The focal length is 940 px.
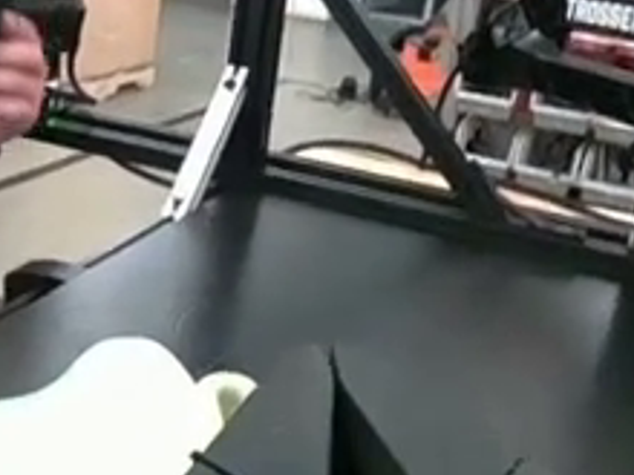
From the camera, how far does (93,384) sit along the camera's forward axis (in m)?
0.422

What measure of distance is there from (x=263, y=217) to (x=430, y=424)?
65.3 cm

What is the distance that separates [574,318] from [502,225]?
0.134 meters

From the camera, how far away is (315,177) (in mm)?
811

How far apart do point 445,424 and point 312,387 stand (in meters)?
0.014

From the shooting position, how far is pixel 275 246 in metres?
0.684

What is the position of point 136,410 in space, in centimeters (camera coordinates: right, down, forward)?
(-7.9, 7.5, 40.3)

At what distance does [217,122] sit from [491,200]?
0.750 ft

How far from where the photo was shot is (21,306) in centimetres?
53.4

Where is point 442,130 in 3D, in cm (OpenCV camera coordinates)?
(9.6, -8.5, 75.0)

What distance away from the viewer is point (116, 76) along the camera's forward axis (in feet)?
12.429

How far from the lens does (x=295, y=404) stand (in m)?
0.086

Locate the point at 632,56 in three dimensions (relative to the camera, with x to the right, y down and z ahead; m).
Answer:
(0.249, -0.146, 0.769)

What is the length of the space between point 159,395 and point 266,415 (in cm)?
34.8

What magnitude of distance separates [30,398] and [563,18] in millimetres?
572

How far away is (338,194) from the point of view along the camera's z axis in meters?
0.785

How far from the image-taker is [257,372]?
0.505 m

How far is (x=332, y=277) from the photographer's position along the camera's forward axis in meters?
0.642
